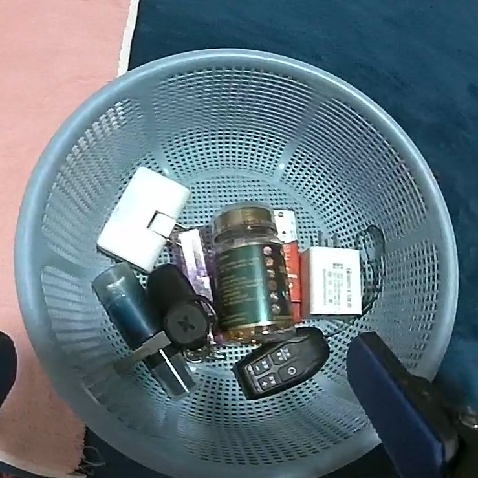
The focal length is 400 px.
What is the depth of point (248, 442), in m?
0.195
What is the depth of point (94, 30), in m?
0.338
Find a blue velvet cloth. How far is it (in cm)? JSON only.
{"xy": [469, 78], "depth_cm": 38.8}
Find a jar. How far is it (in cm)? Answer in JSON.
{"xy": [253, 303], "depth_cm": 22.1}
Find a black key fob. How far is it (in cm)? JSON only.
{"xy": [282, 364], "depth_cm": 24.0}
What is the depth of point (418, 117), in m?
0.346
